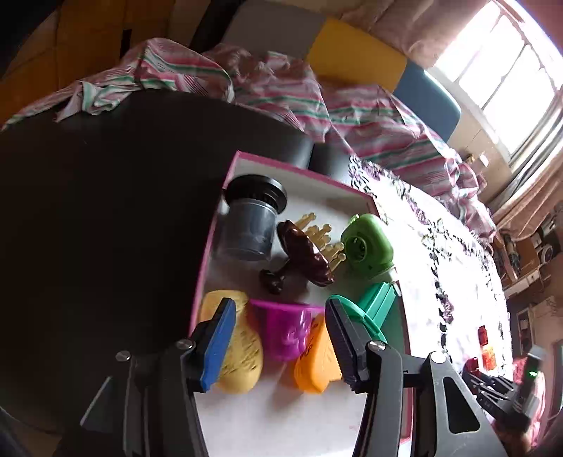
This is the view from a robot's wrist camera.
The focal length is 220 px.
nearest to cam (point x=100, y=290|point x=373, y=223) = Point x=100, y=290
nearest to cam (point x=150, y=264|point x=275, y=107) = Point x=150, y=264
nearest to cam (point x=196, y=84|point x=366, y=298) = Point x=366, y=298
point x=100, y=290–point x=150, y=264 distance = 5.5 cm
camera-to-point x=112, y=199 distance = 18.0 cm
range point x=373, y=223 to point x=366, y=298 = 7.5 cm
